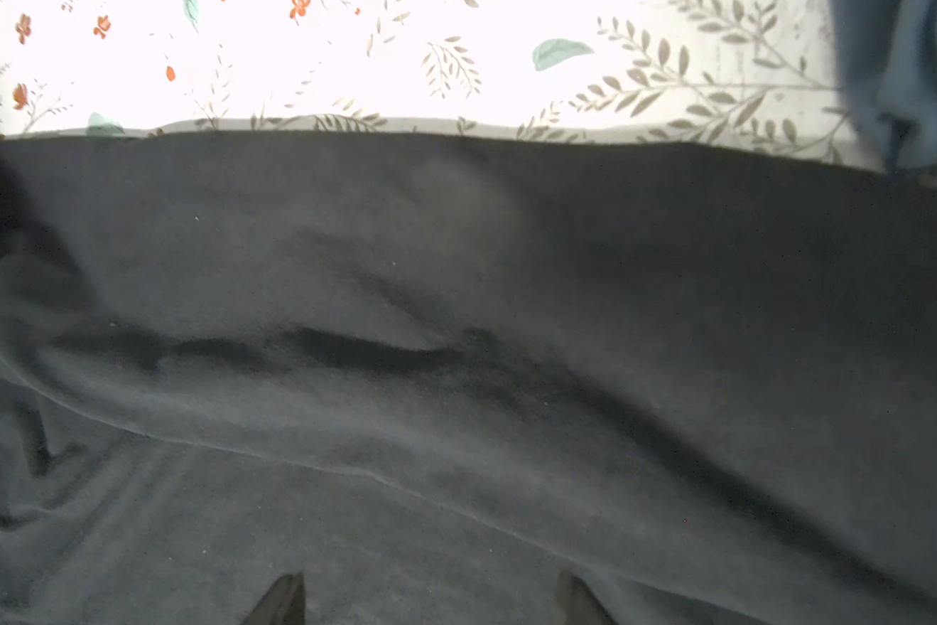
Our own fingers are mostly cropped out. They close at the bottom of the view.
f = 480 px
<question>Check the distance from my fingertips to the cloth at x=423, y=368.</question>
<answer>0.099 metres</answer>
